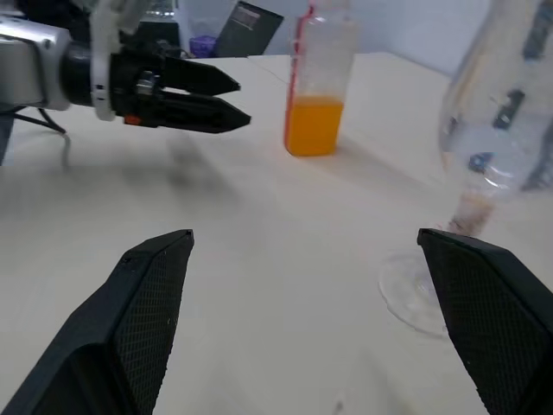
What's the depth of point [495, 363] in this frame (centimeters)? roughly 6.9 cm
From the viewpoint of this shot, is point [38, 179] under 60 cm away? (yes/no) yes
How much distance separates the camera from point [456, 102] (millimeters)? roughly 153 mm
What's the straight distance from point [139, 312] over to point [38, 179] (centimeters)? roughly 29.9 cm
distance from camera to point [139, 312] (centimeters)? roughly 6.6 cm
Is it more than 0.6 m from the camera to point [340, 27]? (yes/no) no
